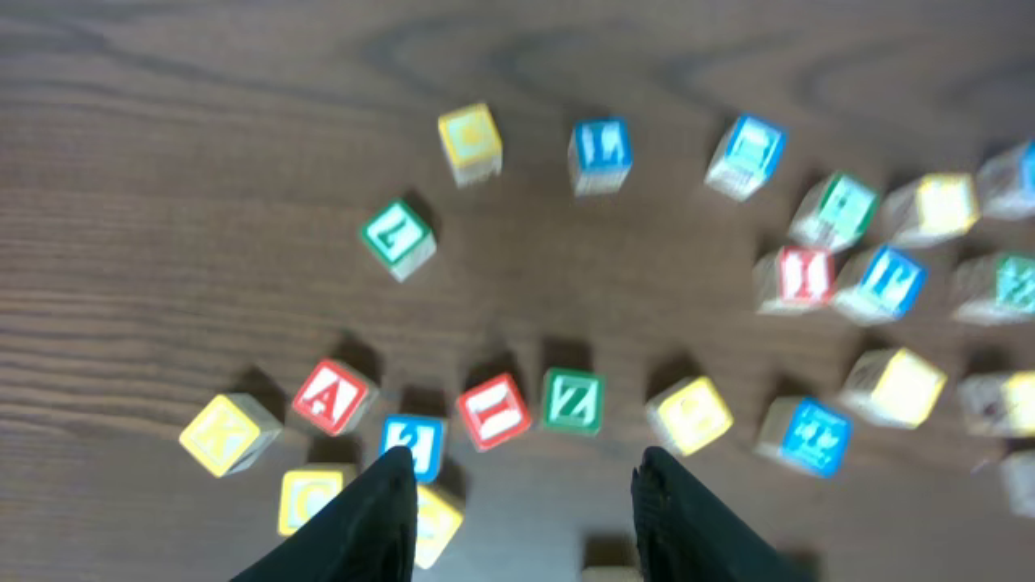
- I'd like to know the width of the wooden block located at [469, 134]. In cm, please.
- 3.2 cm
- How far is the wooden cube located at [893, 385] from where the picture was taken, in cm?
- 28.5 cm
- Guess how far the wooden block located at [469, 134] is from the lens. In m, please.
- 0.302 m
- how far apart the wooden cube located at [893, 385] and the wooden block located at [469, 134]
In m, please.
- 0.274 m
